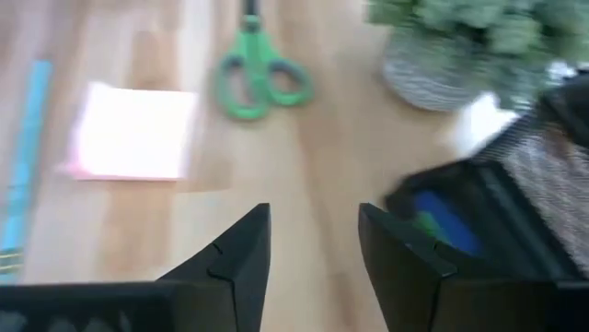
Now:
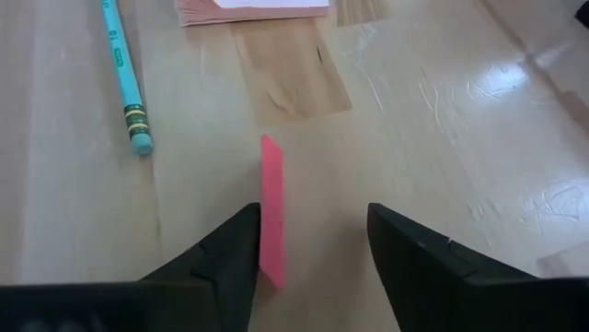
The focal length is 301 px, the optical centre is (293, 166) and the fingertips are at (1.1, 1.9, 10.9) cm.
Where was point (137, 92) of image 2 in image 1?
[19, 237]
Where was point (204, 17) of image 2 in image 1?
[88, 176]
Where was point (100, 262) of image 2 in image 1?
out of view
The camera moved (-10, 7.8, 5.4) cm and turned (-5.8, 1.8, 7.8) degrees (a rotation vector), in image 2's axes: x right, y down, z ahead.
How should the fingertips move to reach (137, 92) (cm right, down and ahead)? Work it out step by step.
In image 1: (19, 237)
Lens distortion: small
With the camera's turn undone = (19, 237) rotated by (5.8, -1.8, -7.8) degrees = (19, 244)
Disparity in y = 244 - 92 = 152 px
Pixels from centre = 244 - 166 = 78 px
Depth = (focal length · move down - pixels from centre · move ahead) / disparity = (301 · 7.8 - 78 · 5.4) / 152 = (2347.8 - 421.2) / 152 = 1926.6 / 152 = 12.7 cm
Right of the camera = (x - centre x) · depth / focal length = (137 - 293) · 12.7 / 301 = -6.6 cm
Down from the camera = (y - centre y) · depth / focal length = (92 - 166) · 12.7 / 301 = -3.1 cm
From the fingertips = (right, down, depth) - fingertips = (-6.6, -3.1, 12.7) - (1.1, 1.9, 10.9) = (-7.7, -5.0, 1.8) cm
Between the fingers? no
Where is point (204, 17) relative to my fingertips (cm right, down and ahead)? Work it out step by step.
In image 1: (88, 176)
Lens distortion: small
With the camera's turn undone = (88, 176) rotated by (5.8, -1.8, -7.8) degrees = (76, 174)
Disparity in y = 174 - 17 = 157 px
Pixels from centre = 174 - 166 = 8 px
Depth = (focal length · move down - pixels from centre · move ahead) / disparity = (301 · 7.8 - 8 · 5.4) / 157 = (2347.8 - 43.2) / 157 = 2304.6 / 157 = 14.7 cm
Right of the camera = (x - centre x) · depth / focal length = (204 - 293) · 14.7 / 301 = -4.3 cm
Down from the camera = (y - centre y) · depth / focal length = (17 - 166) · 14.7 / 301 = -7.3 cm
From the fingertips = (right, down, depth) - fingertips = (-4.3, -7.3, 14.7) - (1.1, 1.9, 10.9) = (-5.4, -9.2, 3.8) cm
Between the fingers? no
